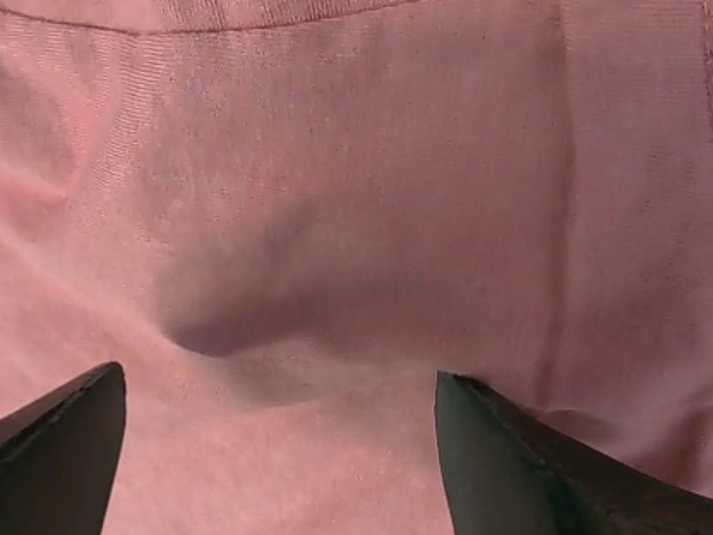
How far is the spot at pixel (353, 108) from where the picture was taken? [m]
0.126 m.
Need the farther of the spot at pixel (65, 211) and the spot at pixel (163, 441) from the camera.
The spot at pixel (163, 441).
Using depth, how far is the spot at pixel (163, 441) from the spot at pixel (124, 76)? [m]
0.108 m.
